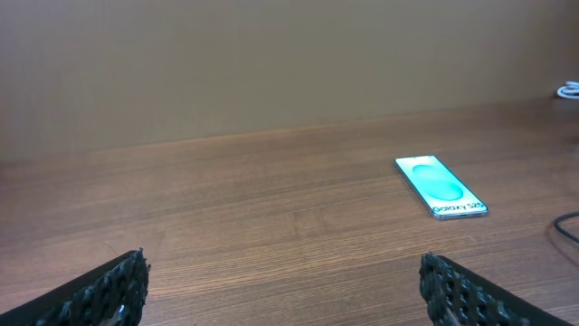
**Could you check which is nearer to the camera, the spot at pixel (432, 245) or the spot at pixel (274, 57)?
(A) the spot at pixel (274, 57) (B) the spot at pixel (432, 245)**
(B)

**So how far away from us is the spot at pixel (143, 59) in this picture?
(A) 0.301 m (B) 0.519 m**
(B)

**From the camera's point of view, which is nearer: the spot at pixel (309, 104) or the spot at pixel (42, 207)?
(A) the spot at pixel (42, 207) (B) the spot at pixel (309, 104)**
(A)

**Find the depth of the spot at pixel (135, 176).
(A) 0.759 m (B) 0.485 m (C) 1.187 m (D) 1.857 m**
(B)

